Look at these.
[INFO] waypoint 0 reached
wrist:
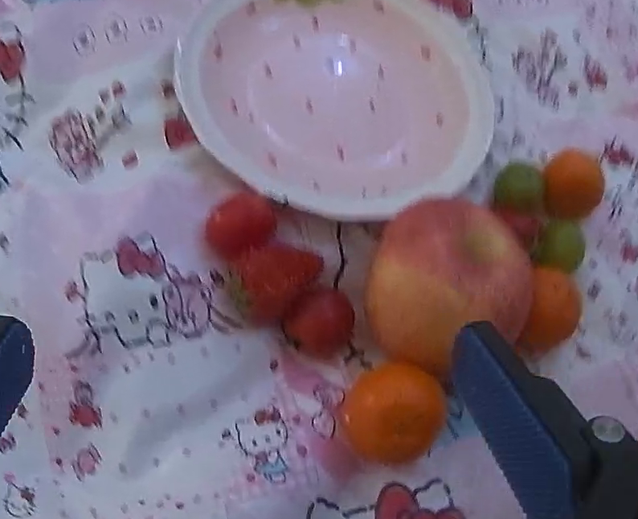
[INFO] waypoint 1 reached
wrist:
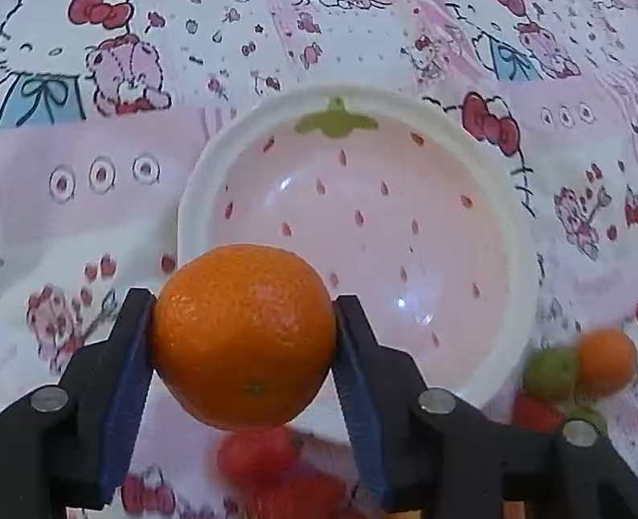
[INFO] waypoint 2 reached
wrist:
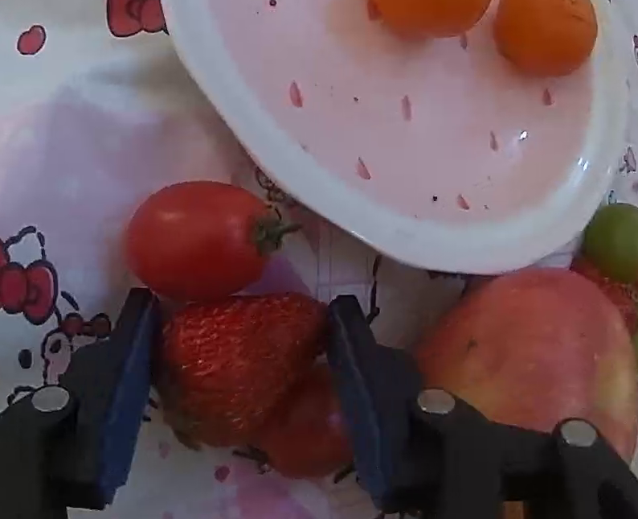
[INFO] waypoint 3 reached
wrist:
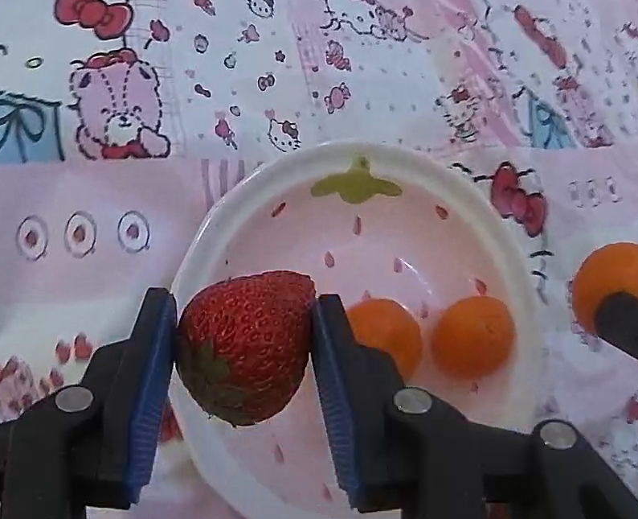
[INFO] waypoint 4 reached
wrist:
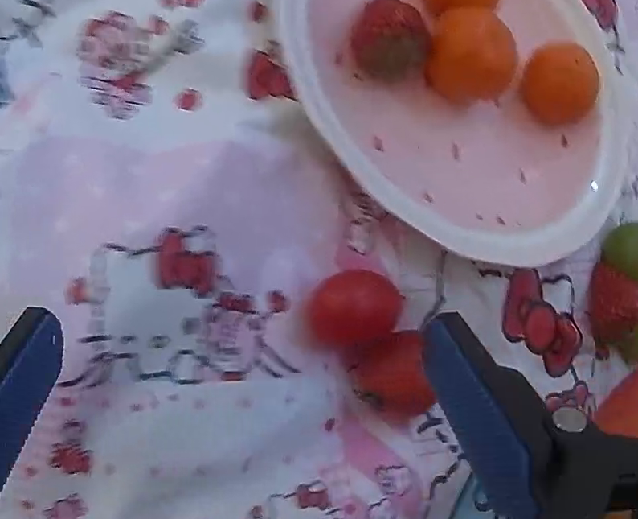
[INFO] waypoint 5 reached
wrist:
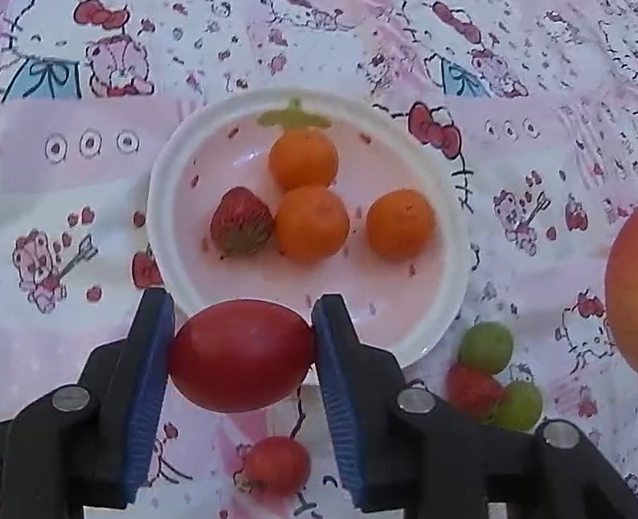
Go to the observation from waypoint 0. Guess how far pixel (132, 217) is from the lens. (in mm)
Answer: The distance from the camera to pixel (132, 217) is 226 millimeters.
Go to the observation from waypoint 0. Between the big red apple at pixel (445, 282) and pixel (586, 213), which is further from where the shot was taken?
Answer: Comparing pixel (586, 213) with the big red apple at pixel (445, 282), the object at greater depth is pixel (586, 213).
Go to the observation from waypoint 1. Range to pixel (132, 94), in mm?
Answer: Seen from the camera, pixel (132, 94) lies at a depth of 241 millimeters.
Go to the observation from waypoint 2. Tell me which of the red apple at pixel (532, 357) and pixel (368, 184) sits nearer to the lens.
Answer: From the camera's viewpoint, the closer of the red apple at pixel (532, 357) and pixel (368, 184) is the red apple at pixel (532, 357).
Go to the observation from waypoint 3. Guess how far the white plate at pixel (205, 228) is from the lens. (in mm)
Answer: In camera coordinates, the white plate at pixel (205, 228) has a depth of 202 millimeters.
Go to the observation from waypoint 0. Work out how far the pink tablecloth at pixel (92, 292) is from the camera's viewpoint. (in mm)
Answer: The pink tablecloth at pixel (92, 292) has a depth from the camera of 208 millimeters.
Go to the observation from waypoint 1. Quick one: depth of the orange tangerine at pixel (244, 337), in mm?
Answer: Seen from the camera, the orange tangerine at pixel (244, 337) lies at a depth of 96 millimeters.
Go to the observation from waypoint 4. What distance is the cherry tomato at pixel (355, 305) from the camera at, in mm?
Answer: The camera is separated from the cherry tomato at pixel (355, 305) by 166 millimeters.
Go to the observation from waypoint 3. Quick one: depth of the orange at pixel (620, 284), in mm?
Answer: The orange at pixel (620, 284) sits 164 millimeters from the camera.
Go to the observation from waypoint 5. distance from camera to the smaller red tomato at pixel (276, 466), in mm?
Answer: As far as I can tell, the smaller red tomato at pixel (276, 466) is 221 millimeters from the camera.
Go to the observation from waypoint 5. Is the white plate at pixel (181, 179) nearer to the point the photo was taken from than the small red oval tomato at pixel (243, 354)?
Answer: No.
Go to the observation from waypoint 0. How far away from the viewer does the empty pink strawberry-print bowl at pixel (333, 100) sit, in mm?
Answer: The range from the camera to the empty pink strawberry-print bowl at pixel (333, 100) is 300 millimeters.
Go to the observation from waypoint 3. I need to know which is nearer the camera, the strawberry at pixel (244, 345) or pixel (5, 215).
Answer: The nearer to the camera, of the strawberry at pixel (244, 345) and pixel (5, 215), is the strawberry at pixel (244, 345).
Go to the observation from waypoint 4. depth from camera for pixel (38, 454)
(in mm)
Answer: Pixel (38, 454) is at a depth of 138 millimeters.
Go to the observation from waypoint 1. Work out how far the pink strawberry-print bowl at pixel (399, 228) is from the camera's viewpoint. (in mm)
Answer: From where the picture was taken, the pink strawberry-print bowl at pixel (399, 228) is about 285 millimeters away.
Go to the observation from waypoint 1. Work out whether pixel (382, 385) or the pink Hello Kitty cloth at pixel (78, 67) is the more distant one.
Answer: Given pixel (382, 385) and the pink Hello Kitty cloth at pixel (78, 67), the farther one from the lens is the pink Hello Kitty cloth at pixel (78, 67).
